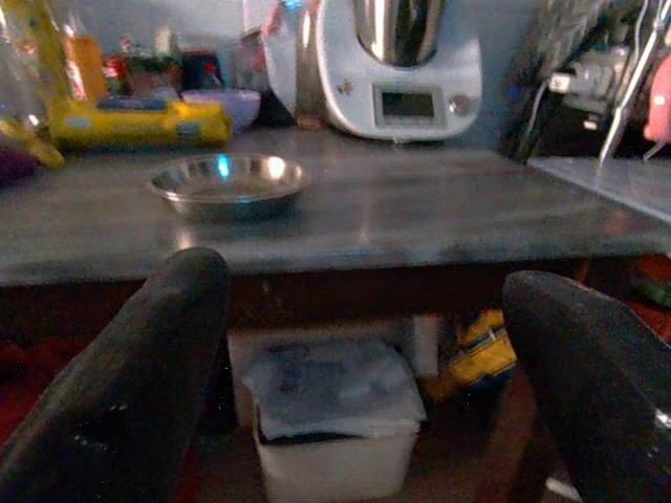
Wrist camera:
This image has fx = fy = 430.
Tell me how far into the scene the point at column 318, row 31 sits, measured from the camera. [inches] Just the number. 28.8
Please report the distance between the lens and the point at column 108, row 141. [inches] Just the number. 23.2
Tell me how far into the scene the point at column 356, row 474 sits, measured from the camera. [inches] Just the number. 34.1
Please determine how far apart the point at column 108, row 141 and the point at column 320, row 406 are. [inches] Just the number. 22.4
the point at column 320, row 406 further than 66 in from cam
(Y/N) N
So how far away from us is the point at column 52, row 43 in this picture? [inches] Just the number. 29.8
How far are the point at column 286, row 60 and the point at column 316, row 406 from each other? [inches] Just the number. 26.6
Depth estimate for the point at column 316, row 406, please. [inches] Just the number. 31.4
